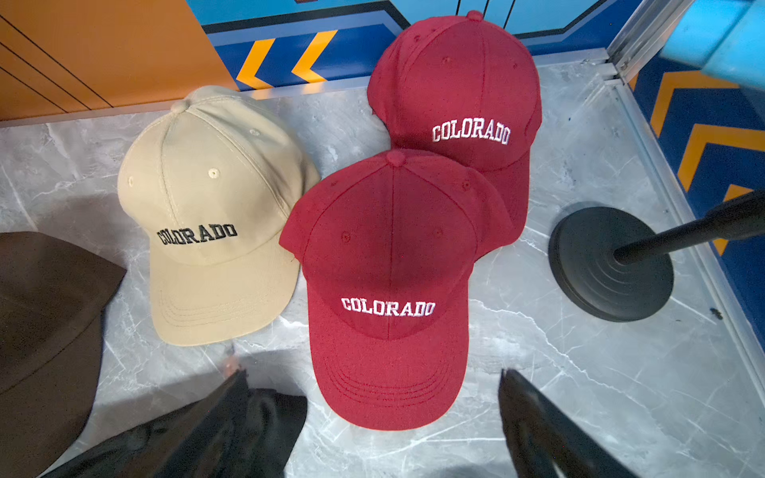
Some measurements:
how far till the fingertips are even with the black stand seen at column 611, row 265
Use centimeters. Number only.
16.8

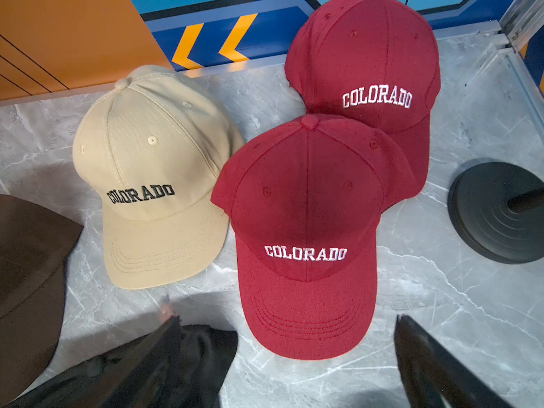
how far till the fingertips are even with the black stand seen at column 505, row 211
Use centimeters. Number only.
16.5

